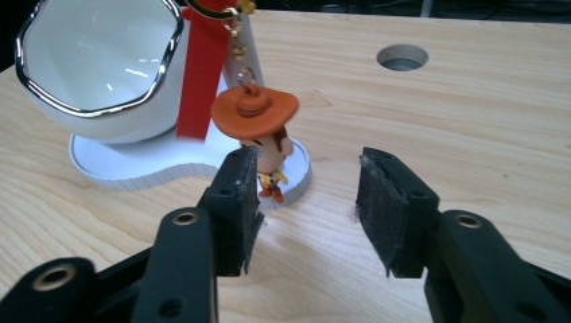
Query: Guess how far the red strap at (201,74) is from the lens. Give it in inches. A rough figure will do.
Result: Roughly 5 in.
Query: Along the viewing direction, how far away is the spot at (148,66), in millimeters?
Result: 276 mm from the camera.
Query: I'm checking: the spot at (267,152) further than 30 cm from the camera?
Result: No.
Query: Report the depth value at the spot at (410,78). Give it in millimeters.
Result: The camera is 274 mm from the spot at (410,78).
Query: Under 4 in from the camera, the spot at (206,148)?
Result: No.
